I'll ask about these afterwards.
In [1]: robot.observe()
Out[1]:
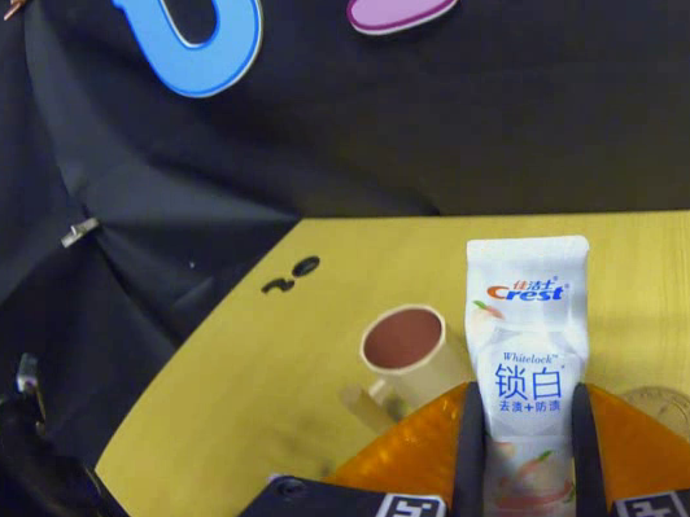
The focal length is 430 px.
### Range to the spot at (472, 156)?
0.472 m or so.

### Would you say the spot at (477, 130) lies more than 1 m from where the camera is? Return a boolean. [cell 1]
false

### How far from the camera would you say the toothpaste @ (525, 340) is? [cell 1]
That's 0.126 m.

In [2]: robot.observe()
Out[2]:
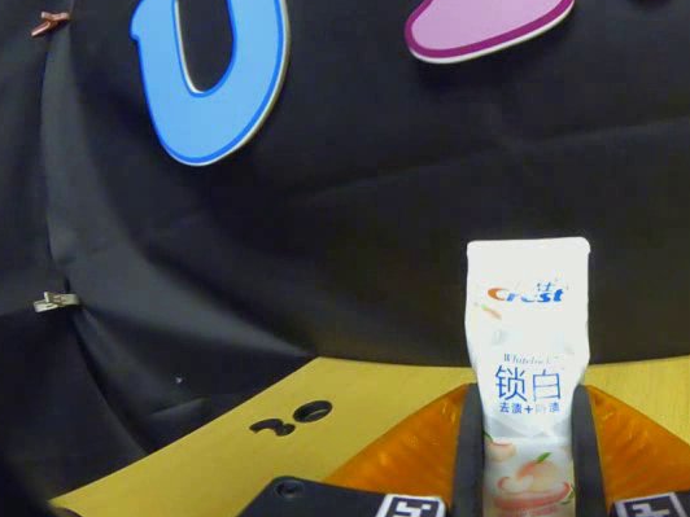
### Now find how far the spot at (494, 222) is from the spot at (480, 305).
It's about 0.198 m.

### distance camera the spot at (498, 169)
0.283 m.

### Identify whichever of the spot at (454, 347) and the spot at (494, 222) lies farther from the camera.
The spot at (454, 347) is the more distant one.

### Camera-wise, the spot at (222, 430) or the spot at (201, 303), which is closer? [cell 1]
The spot at (222, 430) is in front.

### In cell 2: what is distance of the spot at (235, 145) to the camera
The depth is 0.421 m.

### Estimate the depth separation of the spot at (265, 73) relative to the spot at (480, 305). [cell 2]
0.217 m, approximately.

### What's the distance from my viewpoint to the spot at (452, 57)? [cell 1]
Its depth is about 0.356 m.

